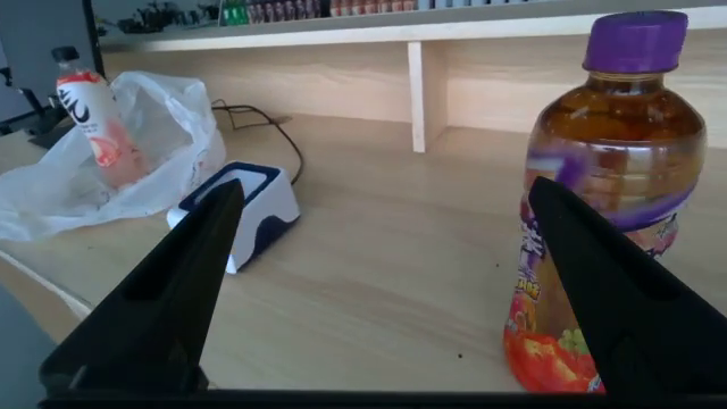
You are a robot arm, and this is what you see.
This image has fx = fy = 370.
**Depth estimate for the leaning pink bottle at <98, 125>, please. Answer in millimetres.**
566 mm

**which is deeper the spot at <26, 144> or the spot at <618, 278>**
the spot at <26, 144>

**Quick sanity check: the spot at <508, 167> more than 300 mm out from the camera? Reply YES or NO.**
YES

